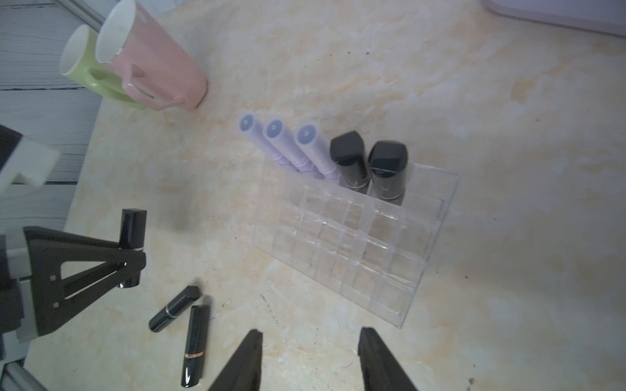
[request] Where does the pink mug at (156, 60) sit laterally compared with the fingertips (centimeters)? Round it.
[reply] 19 cm left
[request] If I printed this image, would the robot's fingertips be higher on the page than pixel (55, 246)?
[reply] No
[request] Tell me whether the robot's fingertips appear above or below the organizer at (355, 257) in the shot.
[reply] Below
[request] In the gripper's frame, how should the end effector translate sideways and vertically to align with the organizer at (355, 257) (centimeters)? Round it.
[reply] 4 cm right, 4 cm down
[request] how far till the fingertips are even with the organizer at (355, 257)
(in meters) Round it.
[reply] 0.10 m
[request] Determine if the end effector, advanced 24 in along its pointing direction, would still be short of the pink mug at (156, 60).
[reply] No
